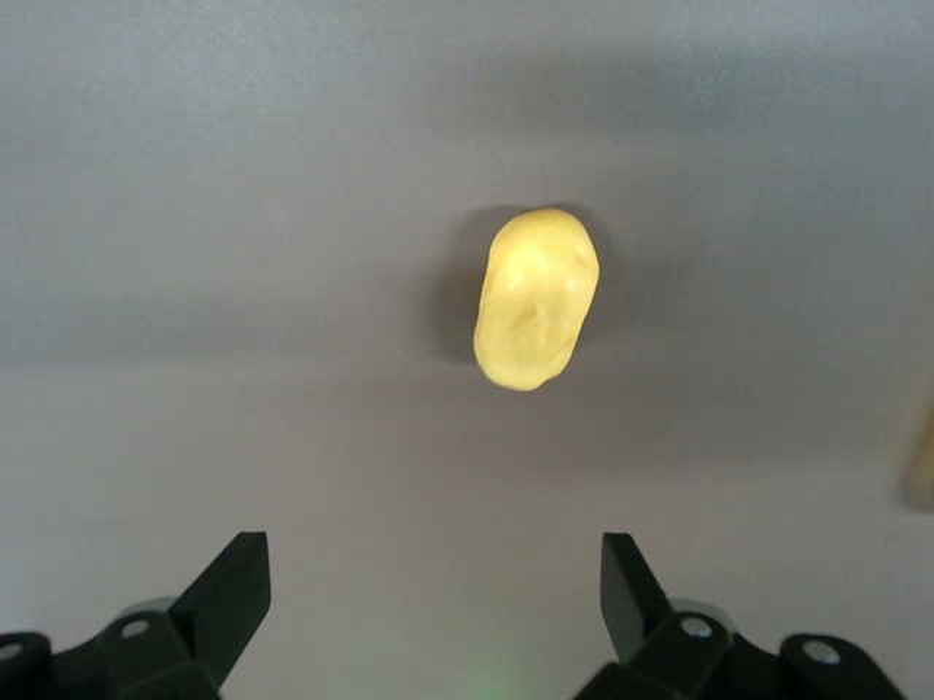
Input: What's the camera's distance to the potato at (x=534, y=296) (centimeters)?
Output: 26.6
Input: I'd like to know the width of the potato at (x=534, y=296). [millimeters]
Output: 53
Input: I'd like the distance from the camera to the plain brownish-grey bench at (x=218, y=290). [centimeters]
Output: 30.9
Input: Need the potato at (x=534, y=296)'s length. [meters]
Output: 0.091
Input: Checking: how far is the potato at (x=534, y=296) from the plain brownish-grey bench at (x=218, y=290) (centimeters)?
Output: 17.4
